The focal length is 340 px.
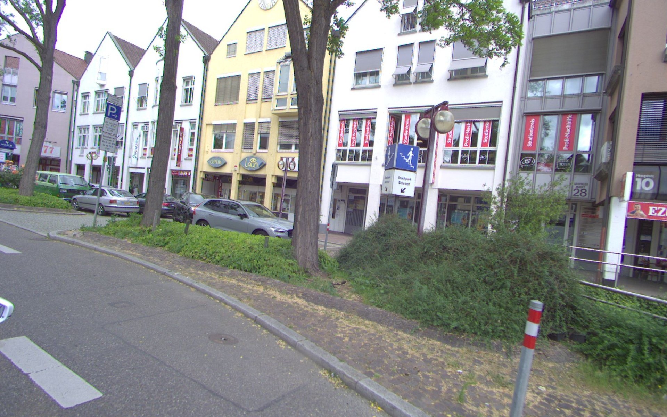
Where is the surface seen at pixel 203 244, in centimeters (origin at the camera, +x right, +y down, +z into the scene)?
(-289, 57, 754)

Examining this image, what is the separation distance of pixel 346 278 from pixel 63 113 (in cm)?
4630

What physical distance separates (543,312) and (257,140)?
2146 cm

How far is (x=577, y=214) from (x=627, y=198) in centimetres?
585

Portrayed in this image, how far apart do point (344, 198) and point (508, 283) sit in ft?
59.6

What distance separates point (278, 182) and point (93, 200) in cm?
1045

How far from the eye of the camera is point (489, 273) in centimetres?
510

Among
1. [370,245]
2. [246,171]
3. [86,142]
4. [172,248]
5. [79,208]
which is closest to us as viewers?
[172,248]

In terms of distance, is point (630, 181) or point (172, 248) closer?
point (172, 248)

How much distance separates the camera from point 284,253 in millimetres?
7345

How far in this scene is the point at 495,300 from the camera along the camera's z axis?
4.65 meters

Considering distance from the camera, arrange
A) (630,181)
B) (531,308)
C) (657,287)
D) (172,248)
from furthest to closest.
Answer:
(657,287)
(630,181)
(172,248)
(531,308)

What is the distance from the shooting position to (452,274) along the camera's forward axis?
18.1ft

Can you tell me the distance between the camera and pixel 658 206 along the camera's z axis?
11.1m

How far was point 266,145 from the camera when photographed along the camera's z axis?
26866 mm

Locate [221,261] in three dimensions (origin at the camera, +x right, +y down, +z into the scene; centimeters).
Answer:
(-225, 84, 681)

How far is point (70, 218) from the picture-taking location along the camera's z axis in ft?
48.6

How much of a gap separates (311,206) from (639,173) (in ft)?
37.3

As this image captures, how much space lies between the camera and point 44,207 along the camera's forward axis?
1537 centimetres

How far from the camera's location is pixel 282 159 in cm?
1947

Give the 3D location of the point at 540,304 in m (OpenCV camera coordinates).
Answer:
(2.67, 1.09, 4.46)

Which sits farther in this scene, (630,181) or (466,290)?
(630,181)

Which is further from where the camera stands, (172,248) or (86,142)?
(86,142)
